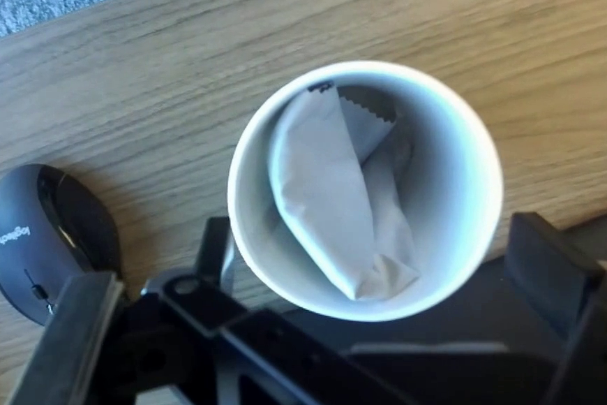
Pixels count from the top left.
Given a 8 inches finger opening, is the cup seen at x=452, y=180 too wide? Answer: No
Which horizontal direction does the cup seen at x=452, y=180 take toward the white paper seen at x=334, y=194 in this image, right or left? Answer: Left
